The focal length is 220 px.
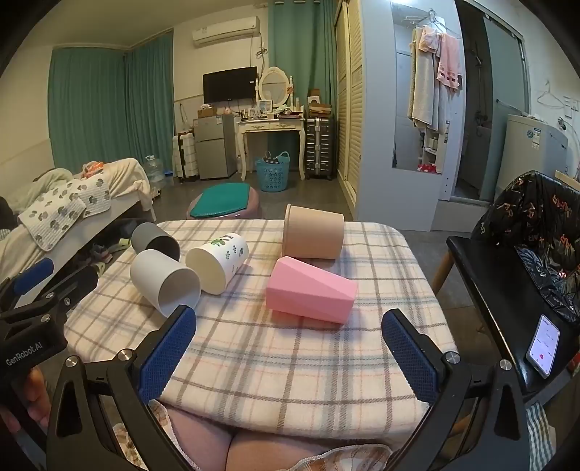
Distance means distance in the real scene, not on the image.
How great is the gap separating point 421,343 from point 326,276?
0.176 meters

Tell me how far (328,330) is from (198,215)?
54.7cm

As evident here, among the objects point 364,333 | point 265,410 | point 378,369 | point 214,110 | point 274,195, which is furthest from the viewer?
point 214,110

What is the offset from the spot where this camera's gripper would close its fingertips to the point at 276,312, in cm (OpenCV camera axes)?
(-1.8, 5.0, 14.6)

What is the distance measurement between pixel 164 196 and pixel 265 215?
141.8 cm

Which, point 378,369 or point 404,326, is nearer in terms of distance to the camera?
point 404,326

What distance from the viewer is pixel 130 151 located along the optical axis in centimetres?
278.2

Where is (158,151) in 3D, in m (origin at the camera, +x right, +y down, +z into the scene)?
(-2.077, -1.462, 2.873)

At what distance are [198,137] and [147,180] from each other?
3.882 ft

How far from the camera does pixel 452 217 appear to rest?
1.383 m

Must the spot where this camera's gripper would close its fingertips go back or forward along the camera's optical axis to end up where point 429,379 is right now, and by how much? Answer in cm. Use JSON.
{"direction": "back", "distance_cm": 7.3}

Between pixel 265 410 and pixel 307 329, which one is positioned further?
pixel 307 329

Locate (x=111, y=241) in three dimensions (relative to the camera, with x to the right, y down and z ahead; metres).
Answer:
(-1.389, -0.021, 1.337)

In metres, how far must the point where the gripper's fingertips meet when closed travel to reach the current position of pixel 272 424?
0.131

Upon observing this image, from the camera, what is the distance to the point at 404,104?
1034mm

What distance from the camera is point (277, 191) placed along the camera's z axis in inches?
85.10

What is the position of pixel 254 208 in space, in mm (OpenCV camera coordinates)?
(-114, -111, 699)

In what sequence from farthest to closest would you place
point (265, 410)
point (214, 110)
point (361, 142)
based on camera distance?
point (214, 110) > point (361, 142) > point (265, 410)

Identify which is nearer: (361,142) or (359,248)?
(359,248)

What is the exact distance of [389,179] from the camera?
129.0cm

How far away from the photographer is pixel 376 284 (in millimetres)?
309

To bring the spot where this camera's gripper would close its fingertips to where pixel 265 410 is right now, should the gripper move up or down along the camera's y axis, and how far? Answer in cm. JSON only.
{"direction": "down", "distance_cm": 12.0}

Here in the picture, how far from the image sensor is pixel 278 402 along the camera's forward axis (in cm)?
17.4

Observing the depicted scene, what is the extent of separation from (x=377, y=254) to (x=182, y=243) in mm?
378

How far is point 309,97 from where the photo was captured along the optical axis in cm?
228.2

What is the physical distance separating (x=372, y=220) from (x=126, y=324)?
148.4cm

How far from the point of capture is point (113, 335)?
222 millimetres
